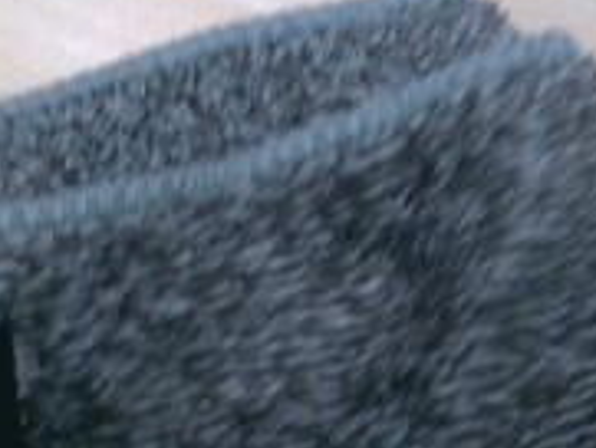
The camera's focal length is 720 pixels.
Quick one: depth of pixel (255, 123)?
[A] 21.0 centimeters
[B] 37.7 centimeters
[C] 67.8 centimeters
[D] 11.7 centimeters
[D]
Distance of pixel (186, 347) from the lens?
[A] 17.3 centimeters
[B] 9.8 centimeters
[B]
Looking at this photo, what's the depth of pixel (18, 212)?
[A] 10.4 centimeters
[B] 17.8 centimeters
[A]
please estimate depth for pixel (245, 215)
[A] 31.9 centimeters
[B] 55.8 centimeters
[C] 10.4 centimeters
[D] 18.2 centimeters
[C]
What's the range from the camera to pixel (60, 133)?
[A] 11.3 centimeters
[B] 25.6 centimeters
[C] 7.5 centimeters
[D] 17.0 centimeters
[A]
Estimate the distance from the camera to pixel (143, 222).
[A] 3.8 centimeters
[B] 17.0 centimeters
[C] 6.3 centimeters
[D] 10.3 centimeters
[D]
Please report the distance between the lens and pixel (561, 146).
[A] 11.5 centimeters
[B] 5.6 centimeters
[A]
